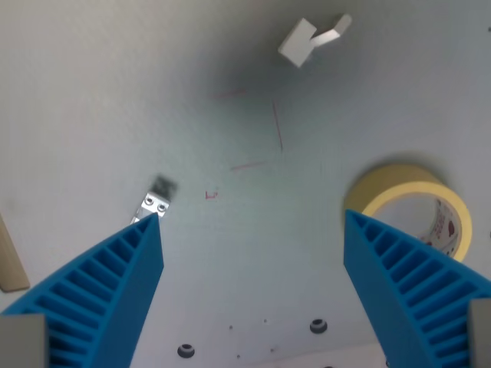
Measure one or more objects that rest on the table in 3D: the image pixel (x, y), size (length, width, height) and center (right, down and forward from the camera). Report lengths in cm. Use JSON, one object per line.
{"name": "yellow masking tape roll", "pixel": [450, 232], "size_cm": [10.1, 6.2, 4.9], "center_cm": [14.8, 1.8, 40.6]}

